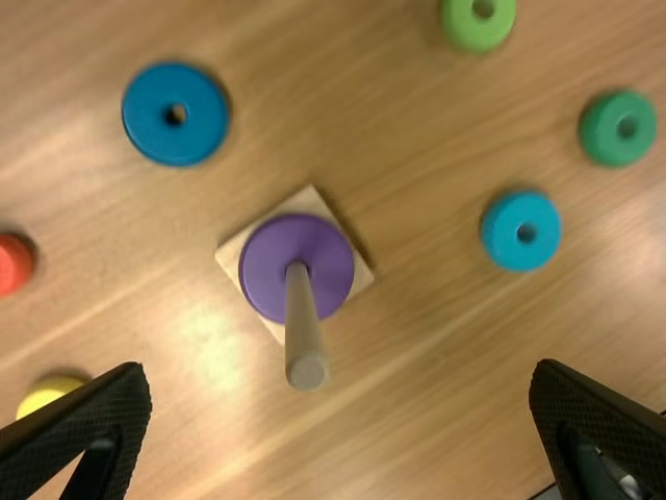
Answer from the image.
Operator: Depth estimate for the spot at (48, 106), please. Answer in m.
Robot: Its depth is about 0.268m.
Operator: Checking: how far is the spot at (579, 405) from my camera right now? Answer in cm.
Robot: 6.8cm or so.
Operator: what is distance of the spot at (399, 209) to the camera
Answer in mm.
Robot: Maybe 313mm.
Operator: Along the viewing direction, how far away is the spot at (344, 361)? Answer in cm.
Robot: About 32.4cm.
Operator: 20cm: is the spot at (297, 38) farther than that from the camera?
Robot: yes
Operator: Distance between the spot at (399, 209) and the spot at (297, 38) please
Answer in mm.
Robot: roughly 143mm
